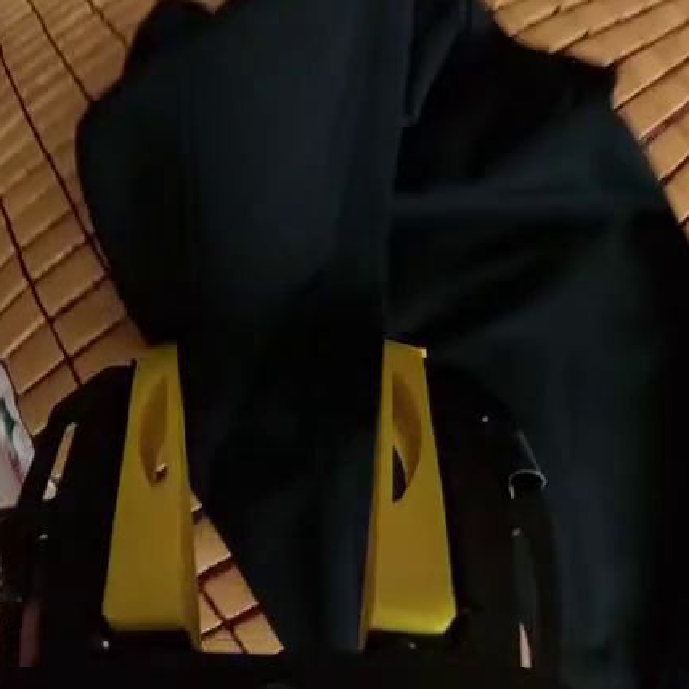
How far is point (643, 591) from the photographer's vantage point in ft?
0.585

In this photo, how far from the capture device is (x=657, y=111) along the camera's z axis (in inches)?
8.96

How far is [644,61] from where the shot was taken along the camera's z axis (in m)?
0.236

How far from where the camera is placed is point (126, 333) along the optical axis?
0.200m
